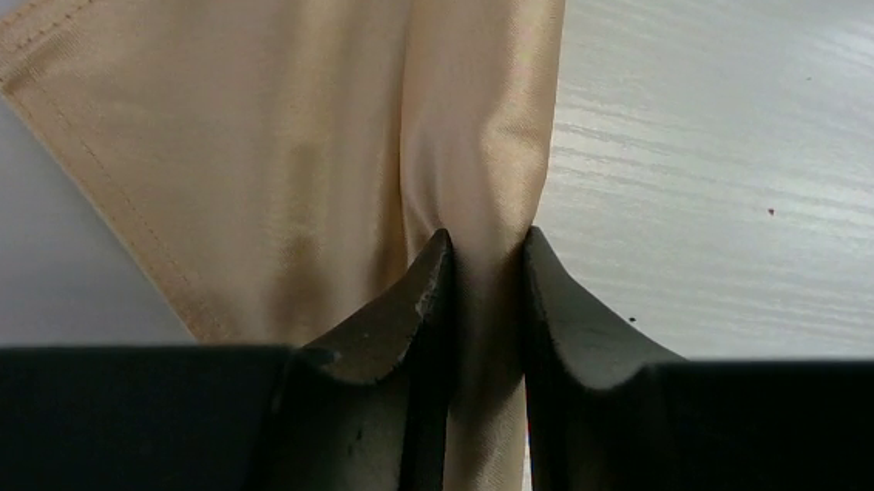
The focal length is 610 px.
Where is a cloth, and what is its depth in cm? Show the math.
Pixel: (298, 79)
Endpoints: (22, 116), (546, 165)
Apparent size = √((546 − 22)² + (165 − 116)²) = 526 px
Physical size ≈ 11.6 cm
Depth = focal length × physical size ÷ apparent size = 610 × 11.6 ÷ 526 = 13.5 cm
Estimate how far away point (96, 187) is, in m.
0.134
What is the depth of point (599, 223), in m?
0.168
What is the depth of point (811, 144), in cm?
19.0
